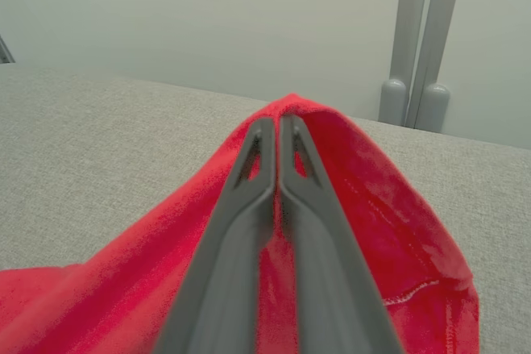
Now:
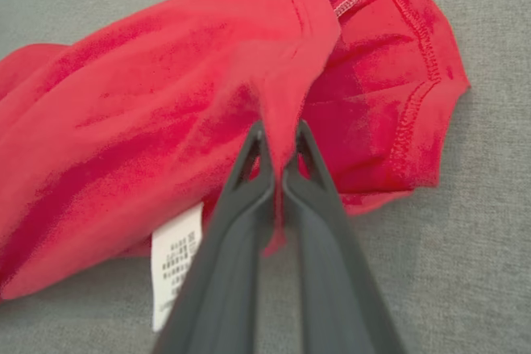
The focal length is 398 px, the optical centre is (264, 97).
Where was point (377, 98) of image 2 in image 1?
out of view
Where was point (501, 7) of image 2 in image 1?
[519, 353]
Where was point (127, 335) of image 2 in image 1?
out of view
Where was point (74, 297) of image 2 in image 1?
out of view
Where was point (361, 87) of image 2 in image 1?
out of view
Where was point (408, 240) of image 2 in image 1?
out of view
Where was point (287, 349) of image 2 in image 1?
out of view
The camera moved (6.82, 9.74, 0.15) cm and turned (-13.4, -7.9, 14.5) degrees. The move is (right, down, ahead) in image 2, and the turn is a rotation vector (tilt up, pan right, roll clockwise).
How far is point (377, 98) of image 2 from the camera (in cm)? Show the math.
Match in image 1: out of view, so can't triangulate
Depth: about 18.1 cm
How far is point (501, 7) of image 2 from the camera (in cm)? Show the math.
Match in image 1: (519, 353)
Lens distortion: too large to triangulate
Depth: about 21.5 cm
